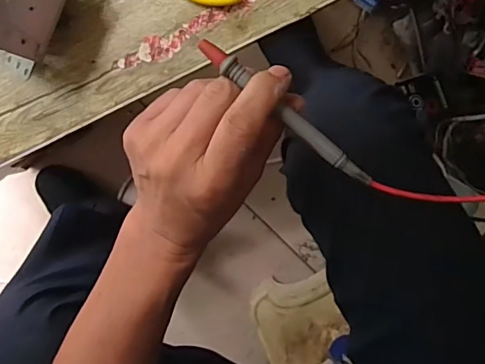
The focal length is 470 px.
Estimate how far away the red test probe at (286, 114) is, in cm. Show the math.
Edges: (198, 43), (370, 182)
True size: about 13.0 cm
Apparent size = sqrt((370 - 198)^2 + (182 - 43)^2) = 221 px
Depth = focal length * true size / apparent size = 470 * 13.0 / 221 = 27.6 cm
